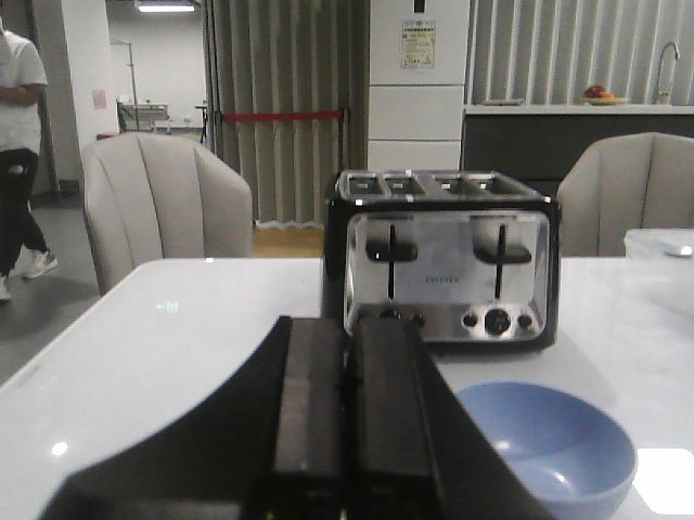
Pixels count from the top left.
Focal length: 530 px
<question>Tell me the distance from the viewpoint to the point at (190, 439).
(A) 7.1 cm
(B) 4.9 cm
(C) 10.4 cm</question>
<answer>A</answer>
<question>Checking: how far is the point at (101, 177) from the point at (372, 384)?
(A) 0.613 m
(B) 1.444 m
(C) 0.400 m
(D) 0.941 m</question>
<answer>B</answer>
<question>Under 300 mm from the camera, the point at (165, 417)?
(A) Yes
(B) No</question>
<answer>B</answer>
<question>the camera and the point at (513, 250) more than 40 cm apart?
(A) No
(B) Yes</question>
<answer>B</answer>
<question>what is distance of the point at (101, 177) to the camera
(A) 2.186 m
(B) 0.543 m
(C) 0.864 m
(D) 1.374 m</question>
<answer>D</answer>
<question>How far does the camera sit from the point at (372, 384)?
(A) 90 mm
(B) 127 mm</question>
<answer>A</answer>
